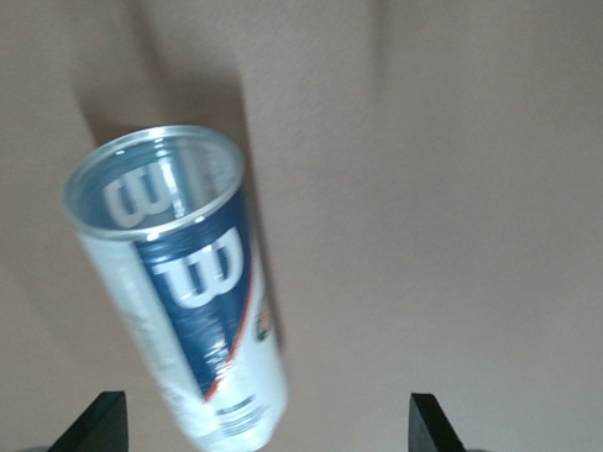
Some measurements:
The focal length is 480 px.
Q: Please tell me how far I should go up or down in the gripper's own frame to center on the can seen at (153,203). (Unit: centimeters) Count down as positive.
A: -7.4
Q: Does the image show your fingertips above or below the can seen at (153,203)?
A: below
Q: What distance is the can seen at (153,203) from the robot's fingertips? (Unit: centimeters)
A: 13.0
